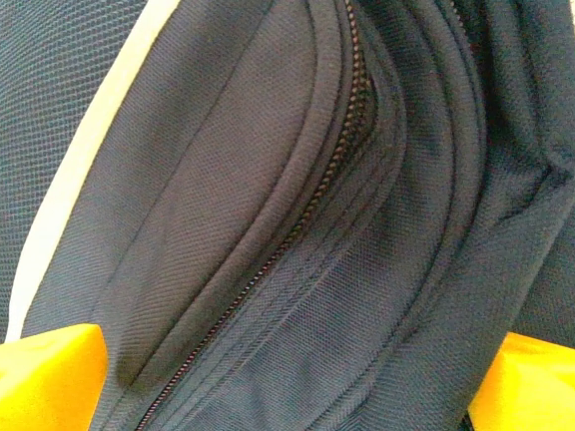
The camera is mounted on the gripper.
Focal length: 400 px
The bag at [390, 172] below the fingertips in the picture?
no
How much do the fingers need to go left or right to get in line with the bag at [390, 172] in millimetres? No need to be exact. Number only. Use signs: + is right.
26
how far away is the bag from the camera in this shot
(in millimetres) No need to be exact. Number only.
94
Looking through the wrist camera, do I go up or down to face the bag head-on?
up
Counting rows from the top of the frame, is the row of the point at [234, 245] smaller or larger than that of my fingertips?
smaller
